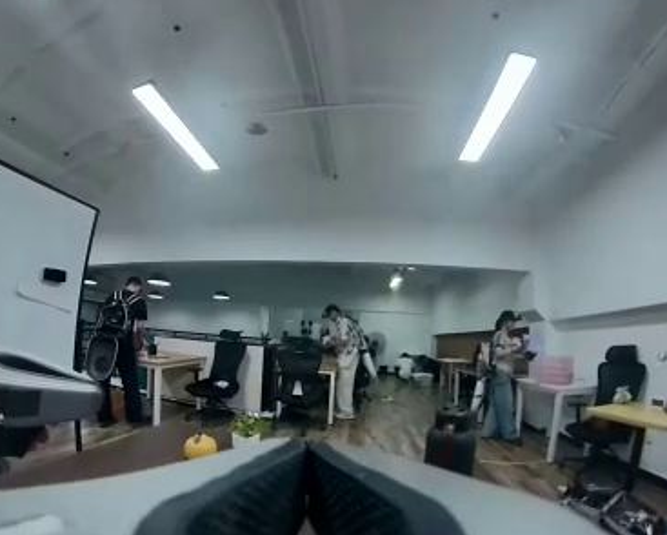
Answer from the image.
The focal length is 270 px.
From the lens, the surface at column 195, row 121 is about 297.5 cm away.
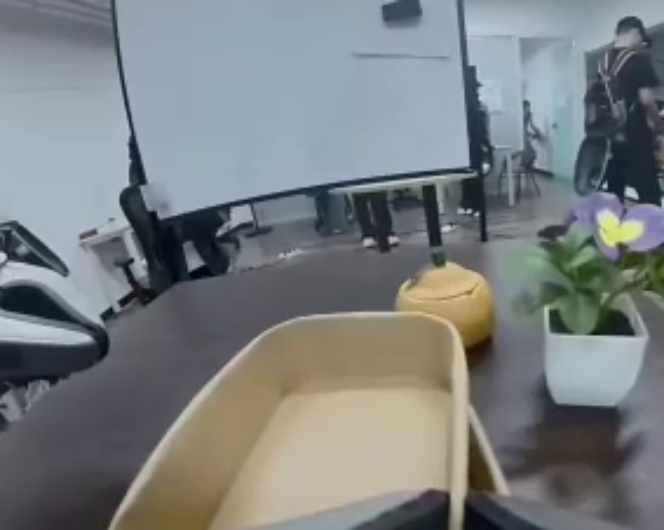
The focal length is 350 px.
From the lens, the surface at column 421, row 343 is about 17.9 cm away.
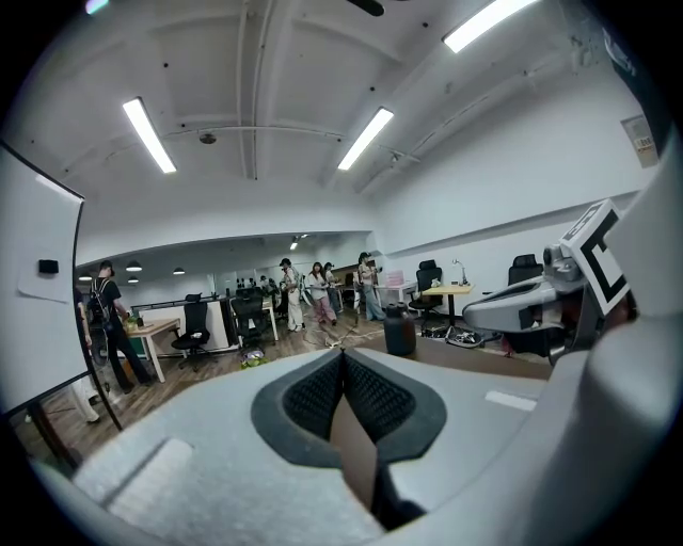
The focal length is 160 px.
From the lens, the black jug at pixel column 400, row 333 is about 61.4 cm away.
